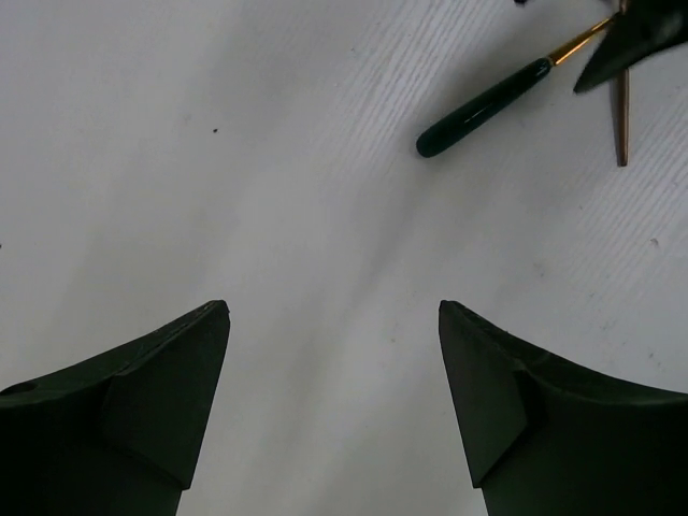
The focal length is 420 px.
Operator: I'd like the distance from the camera to the spot at pixel (520, 156).
Robot: 24.3 centimeters.
Operator: I'd like the distance from the camera to the green handle at pixel (484, 108).
Robot: 23.7 centimeters.
Operator: I'd like the distance from the camera to the spot at pixel (320, 227).
Robot: 26.3 centimeters.
Operator: I'd like the distance from the camera to the spot at pixel (99, 319).
Robot: 29.1 centimeters.
Operator: I'd like the distance from the camera to the spot at pixel (367, 197).
Robot: 25.8 centimeters.
